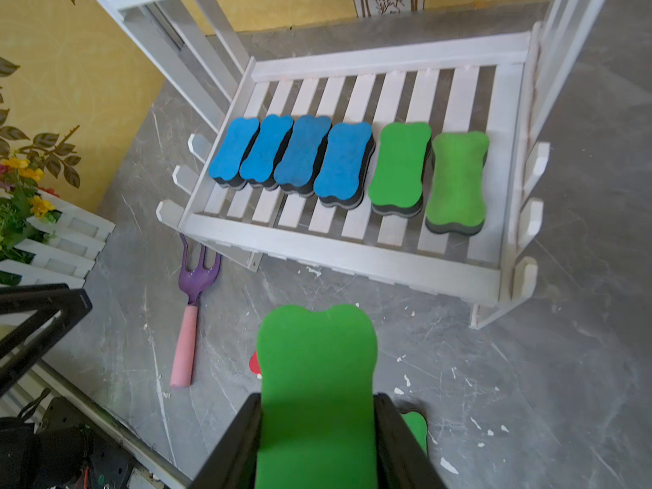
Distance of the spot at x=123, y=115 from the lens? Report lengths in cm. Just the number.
64.7

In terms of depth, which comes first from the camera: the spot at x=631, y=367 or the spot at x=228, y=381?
spot at x=631, y=367

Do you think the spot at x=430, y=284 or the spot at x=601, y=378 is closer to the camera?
spot at x=430, y=284

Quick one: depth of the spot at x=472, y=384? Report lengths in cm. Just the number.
29.1

